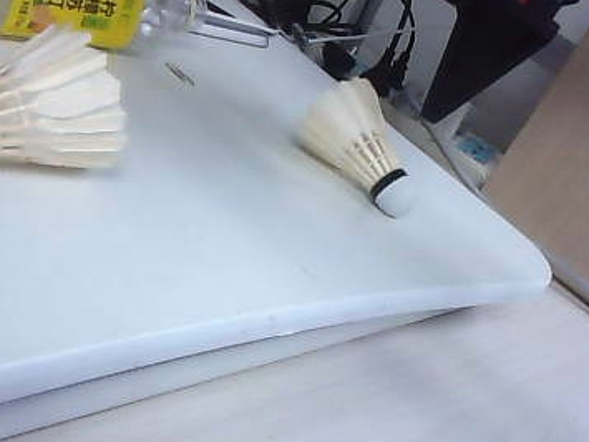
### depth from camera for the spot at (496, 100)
855 millimetres.

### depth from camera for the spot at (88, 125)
327 millimetres.

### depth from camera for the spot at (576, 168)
675 millimetres.

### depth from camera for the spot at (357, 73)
809 millimetres.

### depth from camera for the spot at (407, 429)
403 millimetres.

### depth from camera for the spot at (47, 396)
273 millimetres.

